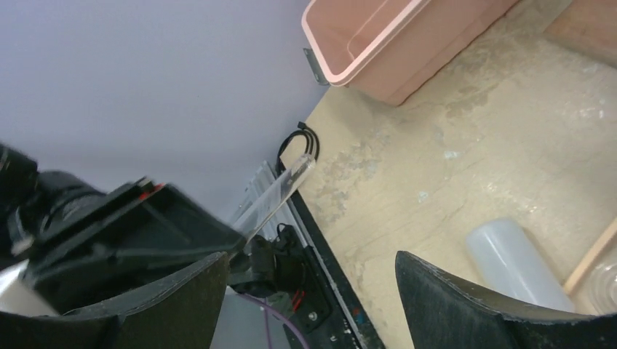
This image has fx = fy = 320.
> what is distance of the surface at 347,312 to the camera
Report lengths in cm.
About 49.5 centimetres.
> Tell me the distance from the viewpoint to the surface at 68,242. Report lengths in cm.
About 20.1 centimetres.
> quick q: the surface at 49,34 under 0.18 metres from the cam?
No.
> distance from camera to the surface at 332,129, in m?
About 0.633 metres.
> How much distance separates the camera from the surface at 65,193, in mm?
About 247 millimetres.
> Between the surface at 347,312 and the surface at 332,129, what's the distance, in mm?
About 338 millimetres.
